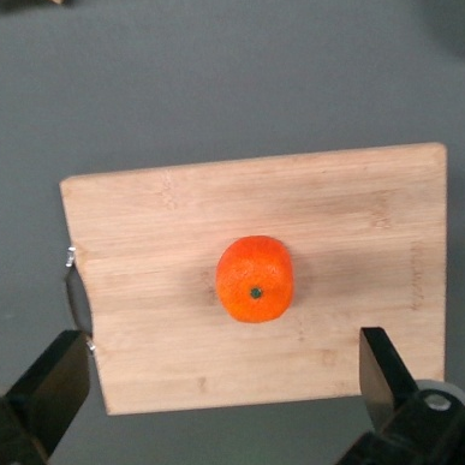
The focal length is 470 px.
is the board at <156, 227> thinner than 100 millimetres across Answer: No.
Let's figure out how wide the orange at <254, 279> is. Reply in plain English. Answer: Somewhere near 63 millimetres.
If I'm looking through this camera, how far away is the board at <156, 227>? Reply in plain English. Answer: I'd say 413 millimetres.
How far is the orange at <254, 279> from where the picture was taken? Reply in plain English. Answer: 363 millimetres, roughly.
